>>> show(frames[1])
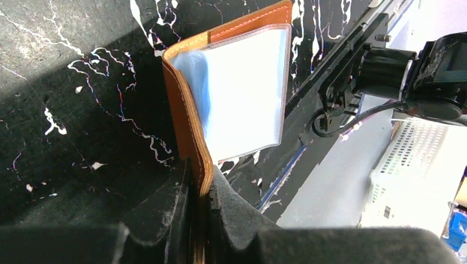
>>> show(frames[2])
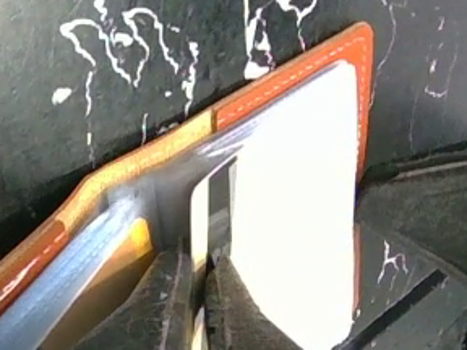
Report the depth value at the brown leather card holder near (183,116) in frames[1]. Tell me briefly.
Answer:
Approximately 0.14 m.
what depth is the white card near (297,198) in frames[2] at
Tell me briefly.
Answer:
Roughly 0.17 m from the viewpoint.
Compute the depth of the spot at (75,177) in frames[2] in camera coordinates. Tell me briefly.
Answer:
Depth: 0.13 m.
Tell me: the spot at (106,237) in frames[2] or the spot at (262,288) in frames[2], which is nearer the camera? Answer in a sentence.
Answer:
The spot at (106,237) in frames[2] sits closer.
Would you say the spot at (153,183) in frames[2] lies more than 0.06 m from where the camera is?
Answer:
Yes.
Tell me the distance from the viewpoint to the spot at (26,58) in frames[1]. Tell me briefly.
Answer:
Somewhere near 0.12 m.
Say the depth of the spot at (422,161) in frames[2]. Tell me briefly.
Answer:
About 0.20 m from the camera.
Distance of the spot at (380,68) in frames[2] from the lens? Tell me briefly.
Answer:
About 0.20 m.
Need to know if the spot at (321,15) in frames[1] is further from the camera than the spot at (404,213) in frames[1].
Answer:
No.
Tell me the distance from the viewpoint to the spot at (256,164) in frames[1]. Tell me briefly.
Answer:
Somewhere near 0.31 m.
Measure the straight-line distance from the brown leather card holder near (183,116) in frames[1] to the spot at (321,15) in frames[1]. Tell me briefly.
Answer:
Around 0.24 m.
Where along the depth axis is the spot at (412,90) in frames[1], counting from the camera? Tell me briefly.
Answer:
Estimated at 0.39 m.
